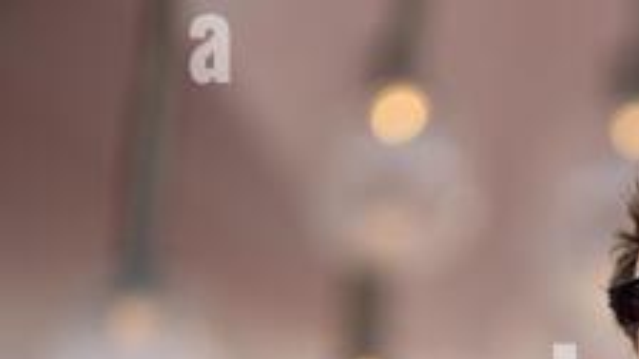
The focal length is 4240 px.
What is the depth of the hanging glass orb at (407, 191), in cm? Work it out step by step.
Opposite edges: (316, 201), (482, 201)
Actual size ≈ 20.5 cm
Apparent size = 482 - 316 = 166 px
Distance from the camera = focal length × actual size / apparent size = 4240 × 20.5 / 166 = 523.6 cm
